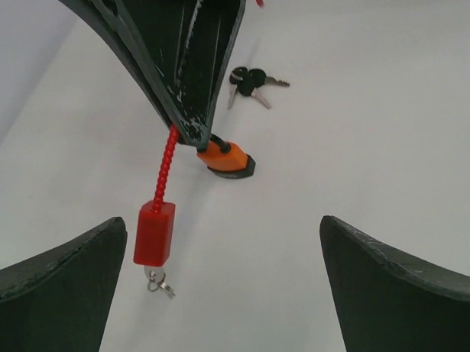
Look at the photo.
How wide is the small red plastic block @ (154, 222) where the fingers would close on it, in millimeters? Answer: That'd be about 19mm.
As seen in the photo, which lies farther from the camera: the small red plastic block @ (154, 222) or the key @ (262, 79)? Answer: Probably the key.
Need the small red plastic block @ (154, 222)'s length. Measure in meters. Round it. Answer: I make the small red plastic block @ (154, 222) about 0.03m.
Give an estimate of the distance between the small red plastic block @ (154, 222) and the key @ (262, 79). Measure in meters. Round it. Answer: Just about 0.24m.
